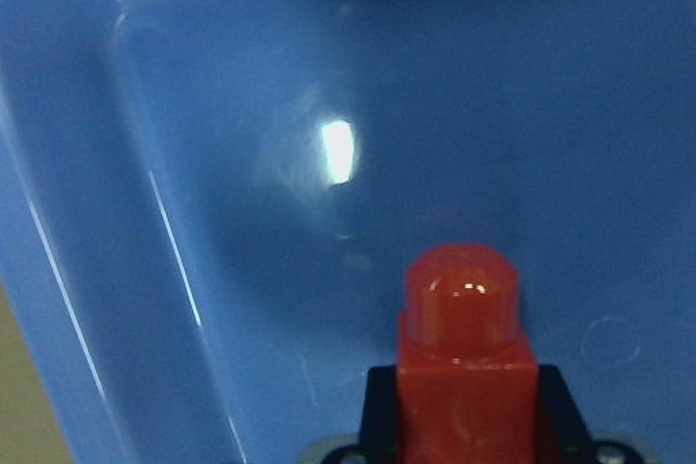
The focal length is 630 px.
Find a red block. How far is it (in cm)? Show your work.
Position in the image: (465, 372)
Edge pixels: (396, 372), (538, 372)
Apparent size = 538 - 396 = 142 px
Real size ≈ 3.1 cm
Distance = focal length * real size / apparent size = 630 * 3.1 / 142 = 13.8 cm
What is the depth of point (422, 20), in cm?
16.9
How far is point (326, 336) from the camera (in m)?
0.190
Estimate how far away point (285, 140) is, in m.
0.176
